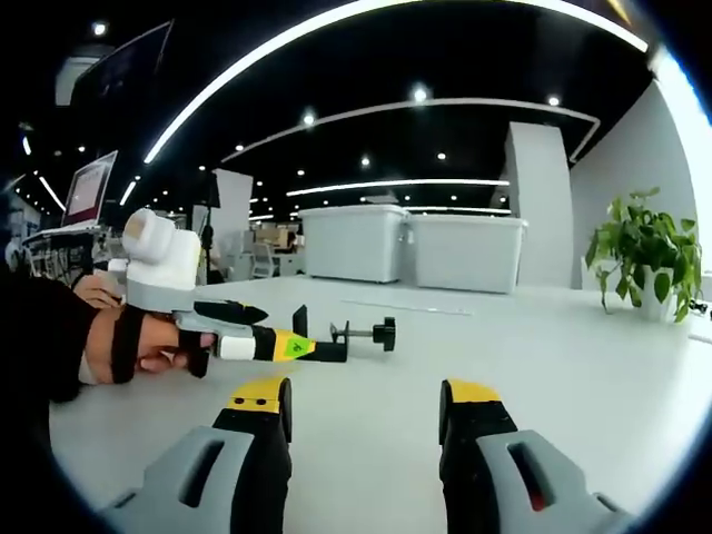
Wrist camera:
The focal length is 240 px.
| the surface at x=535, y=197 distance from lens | 209.8 cm. |
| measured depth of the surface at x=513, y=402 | 14.1 cm. |
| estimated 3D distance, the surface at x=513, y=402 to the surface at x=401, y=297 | 45.3 cm. |
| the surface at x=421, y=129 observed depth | 330.5 cm. |
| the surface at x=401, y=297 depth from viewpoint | 59.2 cm. |
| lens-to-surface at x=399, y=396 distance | 16.9 cm. |
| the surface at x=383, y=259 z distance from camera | 81.7 cm. |
